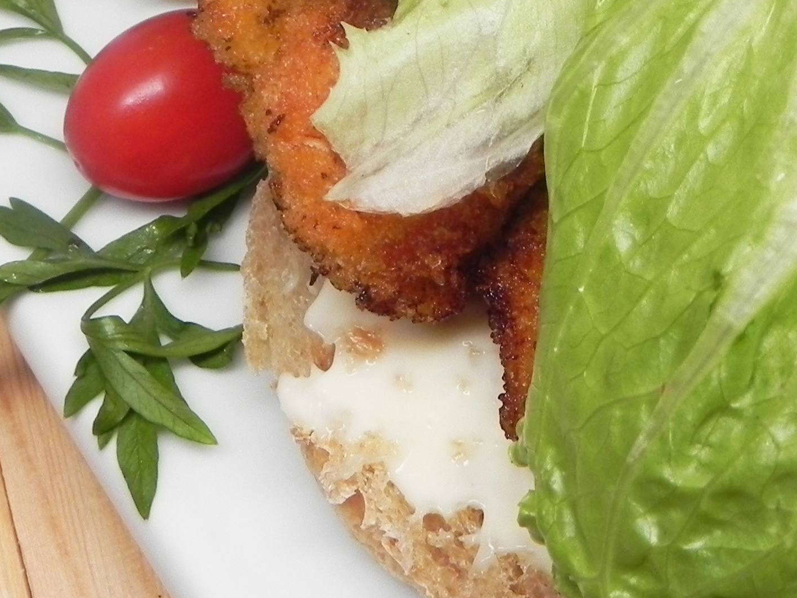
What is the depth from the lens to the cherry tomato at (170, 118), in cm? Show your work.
Opposite edges: (121, 34), (210, 190)
True size across the line of sight ≈ 2.6 cm
Size in pixels = √((210 − 121)² + (190 − 34)²) = 180 px
Focal length ≈ 1720 px
Distance = focal length × true size / size in pixels = 1720 × 2.6 / 180 = 24.8 cm
